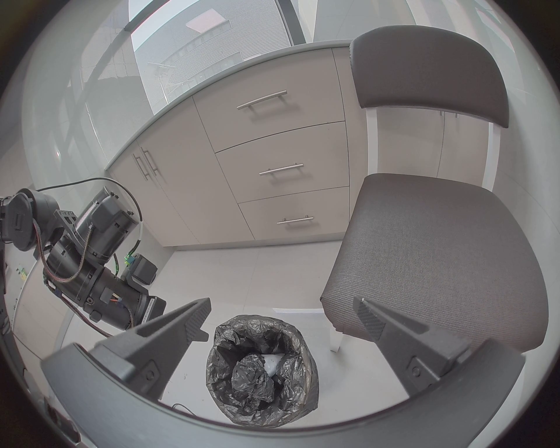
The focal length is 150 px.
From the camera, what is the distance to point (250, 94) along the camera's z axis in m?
0.358

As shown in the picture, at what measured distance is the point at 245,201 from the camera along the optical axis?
0.617 meters

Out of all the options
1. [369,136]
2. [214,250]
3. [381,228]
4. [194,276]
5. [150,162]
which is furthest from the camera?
[214,250]

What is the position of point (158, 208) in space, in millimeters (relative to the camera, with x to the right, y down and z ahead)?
(-685, -89, 711)

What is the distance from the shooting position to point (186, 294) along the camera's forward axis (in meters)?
0.721

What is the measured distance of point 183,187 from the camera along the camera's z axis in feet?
1.985

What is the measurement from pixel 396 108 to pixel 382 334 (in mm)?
565

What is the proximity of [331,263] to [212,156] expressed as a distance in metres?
0.677

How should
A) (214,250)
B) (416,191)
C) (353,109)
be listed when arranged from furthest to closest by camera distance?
1. (214,250)
2. (353,109)
3. (416,191)

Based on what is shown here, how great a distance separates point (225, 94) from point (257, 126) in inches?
5.80

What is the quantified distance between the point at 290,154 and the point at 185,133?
0.399m

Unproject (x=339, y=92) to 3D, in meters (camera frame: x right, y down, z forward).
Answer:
(0.169, -0.367, 0.323)

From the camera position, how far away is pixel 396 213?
0.199 metres

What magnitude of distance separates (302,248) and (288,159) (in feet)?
1.542

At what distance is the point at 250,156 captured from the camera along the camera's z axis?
490mm

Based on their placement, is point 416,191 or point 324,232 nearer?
point 416,191

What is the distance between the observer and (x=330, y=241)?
77.4 cm

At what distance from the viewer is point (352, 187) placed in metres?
0.511

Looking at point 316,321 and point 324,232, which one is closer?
point 316,321

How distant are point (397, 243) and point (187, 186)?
73.3 centimetres

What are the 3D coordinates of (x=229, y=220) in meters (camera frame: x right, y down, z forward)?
(-0.240, -0.016, 0.699)

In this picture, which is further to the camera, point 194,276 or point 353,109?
point 194,276

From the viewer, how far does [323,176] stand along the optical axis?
50.3 centimetres
